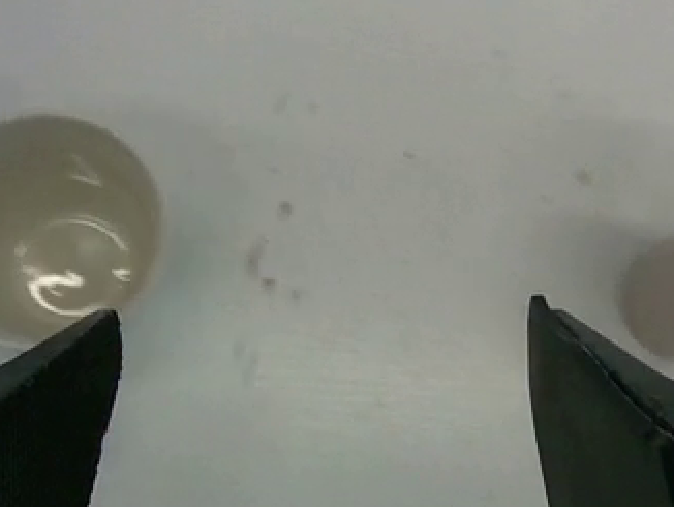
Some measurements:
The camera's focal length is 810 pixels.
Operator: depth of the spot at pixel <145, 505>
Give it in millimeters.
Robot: approx. 358 millimeters
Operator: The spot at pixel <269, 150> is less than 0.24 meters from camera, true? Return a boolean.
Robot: false
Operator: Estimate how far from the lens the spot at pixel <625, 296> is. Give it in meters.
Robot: approx. 0.42 meters
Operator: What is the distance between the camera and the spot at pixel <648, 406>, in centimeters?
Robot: approx. 10 centimeters
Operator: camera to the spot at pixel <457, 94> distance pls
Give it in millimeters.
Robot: approx. 417 millimeters
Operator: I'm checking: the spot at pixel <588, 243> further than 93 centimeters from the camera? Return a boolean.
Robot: false
